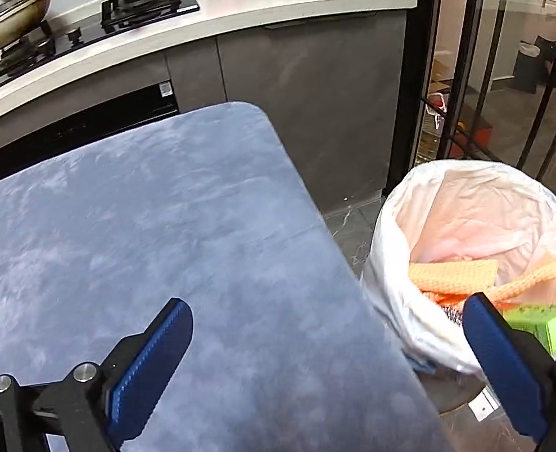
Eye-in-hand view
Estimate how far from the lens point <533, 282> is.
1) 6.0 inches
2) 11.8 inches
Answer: 2
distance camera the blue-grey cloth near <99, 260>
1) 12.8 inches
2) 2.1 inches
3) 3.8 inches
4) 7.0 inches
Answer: 1
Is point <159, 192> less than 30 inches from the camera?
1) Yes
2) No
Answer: 1
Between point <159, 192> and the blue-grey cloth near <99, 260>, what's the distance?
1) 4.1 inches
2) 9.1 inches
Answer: 1
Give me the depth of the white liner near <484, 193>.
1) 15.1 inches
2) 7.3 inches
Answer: 1
